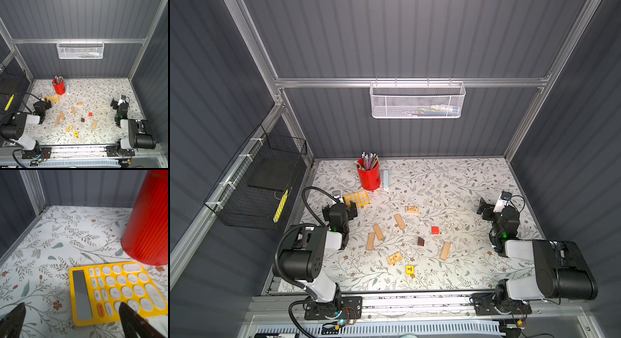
How long is a straight line from the fingertips to the red pencil cup seen at (164, 218), in centimeters?
16.6

